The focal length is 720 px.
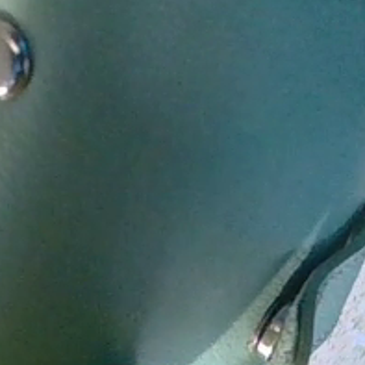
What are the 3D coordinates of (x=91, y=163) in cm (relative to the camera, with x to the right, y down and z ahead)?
(-0.8, -0.2, 6.6)

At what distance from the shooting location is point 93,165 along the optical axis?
0.067m

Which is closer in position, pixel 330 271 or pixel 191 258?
pixel 191 258

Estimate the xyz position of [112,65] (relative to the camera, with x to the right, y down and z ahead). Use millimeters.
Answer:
(-6, -10, 63)

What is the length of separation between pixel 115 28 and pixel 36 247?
0.022 meters

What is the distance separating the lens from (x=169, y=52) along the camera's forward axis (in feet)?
0.215

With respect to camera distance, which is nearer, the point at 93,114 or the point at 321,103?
the point at 93,114

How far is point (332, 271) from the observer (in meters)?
0.111

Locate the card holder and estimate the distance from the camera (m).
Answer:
[173, 167], 0.074 m

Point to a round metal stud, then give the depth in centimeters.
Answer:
(2, 56), 5.9 centimeters

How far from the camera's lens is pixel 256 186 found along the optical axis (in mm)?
86

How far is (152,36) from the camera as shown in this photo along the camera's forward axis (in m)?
0.063

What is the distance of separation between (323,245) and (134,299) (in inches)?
1.48

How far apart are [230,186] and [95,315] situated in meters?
0.021

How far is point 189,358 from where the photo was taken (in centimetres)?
9.6

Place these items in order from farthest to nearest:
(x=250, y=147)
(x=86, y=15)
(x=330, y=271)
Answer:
(x=330, y=271)
(x=250, y=147)
(x=86, y=15)

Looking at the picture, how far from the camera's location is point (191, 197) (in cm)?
7.9

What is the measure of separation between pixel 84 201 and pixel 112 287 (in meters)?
0.013

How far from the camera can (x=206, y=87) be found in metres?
0.071
